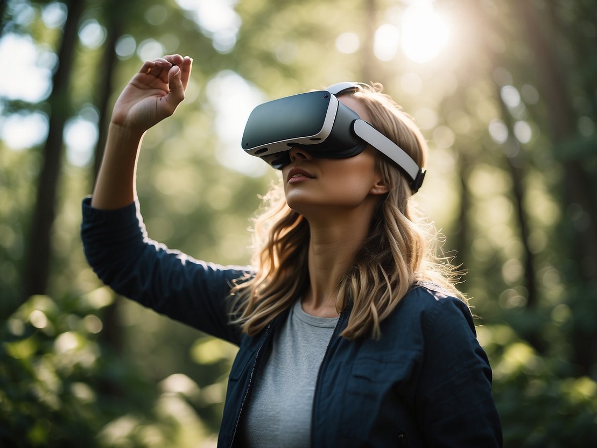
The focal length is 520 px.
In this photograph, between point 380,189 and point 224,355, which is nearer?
point 380,189

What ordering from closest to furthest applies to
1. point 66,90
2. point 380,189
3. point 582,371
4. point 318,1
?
point 380,189 → point 66,90 → point 582,371 → point 318,1

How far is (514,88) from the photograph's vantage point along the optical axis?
10.9 metres

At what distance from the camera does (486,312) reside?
11.6 m

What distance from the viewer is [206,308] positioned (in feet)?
7.77

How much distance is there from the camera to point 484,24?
957cm

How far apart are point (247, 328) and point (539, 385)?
131 inches

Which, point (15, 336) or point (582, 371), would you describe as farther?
point (582, 371)

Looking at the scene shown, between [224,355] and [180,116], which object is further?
[180,116]

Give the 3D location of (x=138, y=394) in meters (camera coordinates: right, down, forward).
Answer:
(-2.07, 2.20, 6.78)

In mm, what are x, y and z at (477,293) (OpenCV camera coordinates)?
(5361, 2091, 15633)

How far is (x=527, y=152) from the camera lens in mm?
12071

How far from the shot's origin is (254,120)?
6.82 feet

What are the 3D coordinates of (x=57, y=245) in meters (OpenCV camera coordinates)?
(-6.03, 0.55, 13.17)

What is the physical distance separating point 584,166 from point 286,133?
6197 millimetres

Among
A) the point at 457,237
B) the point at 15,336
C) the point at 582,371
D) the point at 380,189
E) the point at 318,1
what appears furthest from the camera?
the point at 457,237

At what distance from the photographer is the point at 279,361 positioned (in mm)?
1959

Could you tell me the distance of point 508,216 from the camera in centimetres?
1779

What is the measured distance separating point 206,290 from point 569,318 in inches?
244

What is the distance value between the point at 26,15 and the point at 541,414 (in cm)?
663

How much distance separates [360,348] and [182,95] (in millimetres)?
1262

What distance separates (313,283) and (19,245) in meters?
9.82

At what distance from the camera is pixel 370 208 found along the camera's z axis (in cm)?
213
